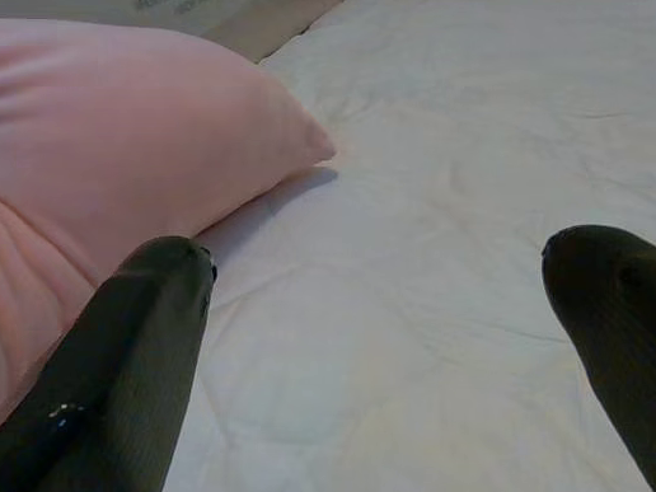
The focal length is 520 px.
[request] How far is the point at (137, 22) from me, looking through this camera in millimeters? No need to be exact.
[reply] 568 mm
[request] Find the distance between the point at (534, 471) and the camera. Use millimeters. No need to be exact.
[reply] 229 mm
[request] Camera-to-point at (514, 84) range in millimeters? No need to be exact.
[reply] 586 mm
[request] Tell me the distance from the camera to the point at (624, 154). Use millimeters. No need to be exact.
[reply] 436 mm
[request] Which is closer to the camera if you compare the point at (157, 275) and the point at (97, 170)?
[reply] the point at (157, 275)
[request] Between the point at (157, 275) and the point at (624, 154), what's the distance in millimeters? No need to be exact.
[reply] 462 mm
